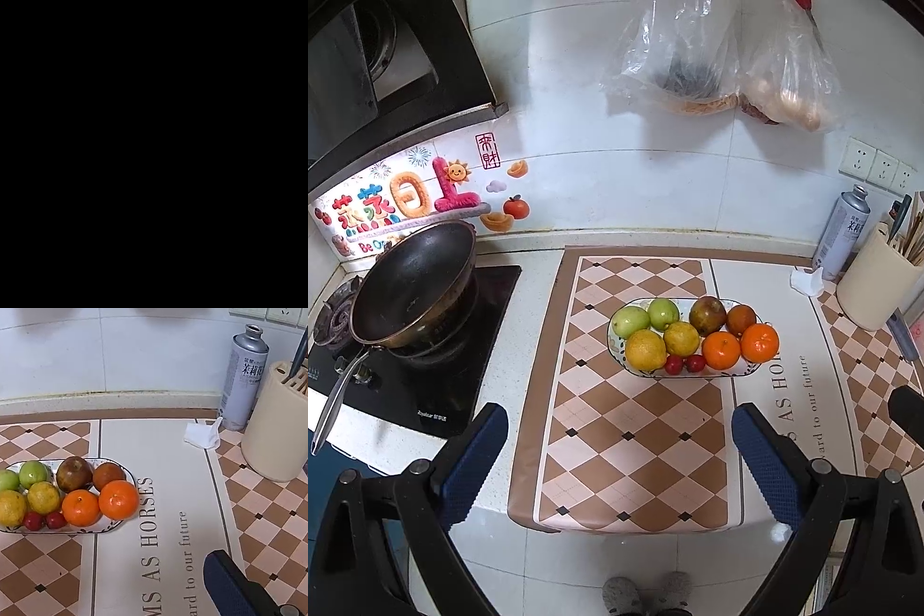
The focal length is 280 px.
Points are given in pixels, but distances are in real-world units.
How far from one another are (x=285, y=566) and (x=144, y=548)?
0.849 ft

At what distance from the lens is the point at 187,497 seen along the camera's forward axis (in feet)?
1.697

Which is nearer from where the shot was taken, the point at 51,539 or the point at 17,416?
the point at 51,539

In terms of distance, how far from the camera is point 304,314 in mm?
511

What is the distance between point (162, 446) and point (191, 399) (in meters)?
0.161

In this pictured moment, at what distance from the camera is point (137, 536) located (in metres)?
0.456

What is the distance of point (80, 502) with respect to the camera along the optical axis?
1.390 feet

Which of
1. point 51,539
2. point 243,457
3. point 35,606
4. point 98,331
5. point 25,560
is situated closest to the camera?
point 35,606

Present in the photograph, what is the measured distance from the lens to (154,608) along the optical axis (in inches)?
14.86

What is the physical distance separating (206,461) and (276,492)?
0.163 metres

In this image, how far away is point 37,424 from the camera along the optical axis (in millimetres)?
615

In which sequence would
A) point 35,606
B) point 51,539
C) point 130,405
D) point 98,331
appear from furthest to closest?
point 130,405 > point 98,331 > point 51,539 > point 35,606

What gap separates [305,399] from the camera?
1.372 ft

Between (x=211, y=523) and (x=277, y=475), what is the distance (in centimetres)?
18.4

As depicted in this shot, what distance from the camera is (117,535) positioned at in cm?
45.3

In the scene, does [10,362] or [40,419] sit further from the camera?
[40,419]

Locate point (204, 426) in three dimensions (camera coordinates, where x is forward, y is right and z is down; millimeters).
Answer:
(634, 118, -80)

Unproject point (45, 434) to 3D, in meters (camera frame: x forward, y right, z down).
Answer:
(0.594, -0.242, -0.064)

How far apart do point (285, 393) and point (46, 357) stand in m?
0.480

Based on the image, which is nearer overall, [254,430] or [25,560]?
[25,560]

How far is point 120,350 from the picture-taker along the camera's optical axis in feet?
1.840

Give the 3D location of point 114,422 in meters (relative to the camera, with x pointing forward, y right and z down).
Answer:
(0.635, -0.089, -0.091)

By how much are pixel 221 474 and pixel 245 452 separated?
80mm
